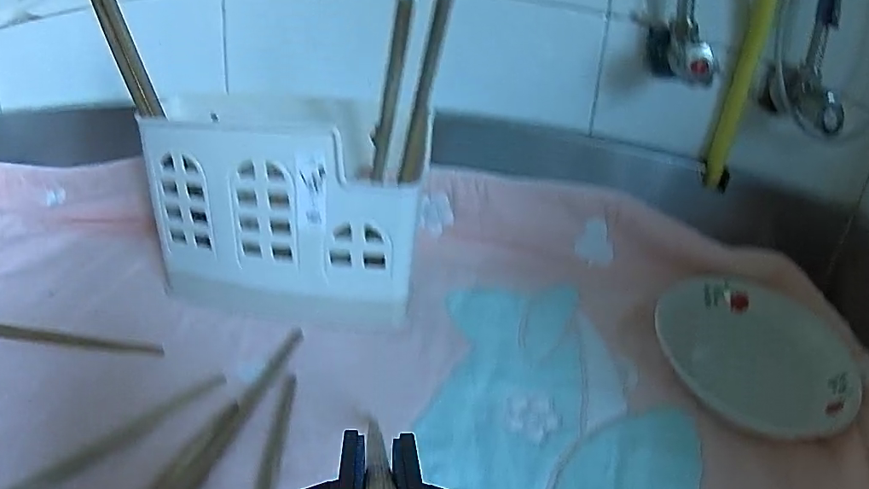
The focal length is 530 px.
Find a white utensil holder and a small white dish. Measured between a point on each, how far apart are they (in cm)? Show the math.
White utensil holder: at (270, 215), depth ≈ 32.6 cm
Small white dish: at (754, 354), depth ≈ 33.7 cm
Difference in the image plane ≈ 38.1 cm
Depth difference = 33.7 − 32.6 = 1.1 cm
Distance = √(difference in the image plane² + depth difference²) = √(38.1² + 1.1²) = 38.1 cm
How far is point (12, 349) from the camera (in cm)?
32.4
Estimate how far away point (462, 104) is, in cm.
41.7
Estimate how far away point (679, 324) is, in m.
0.355
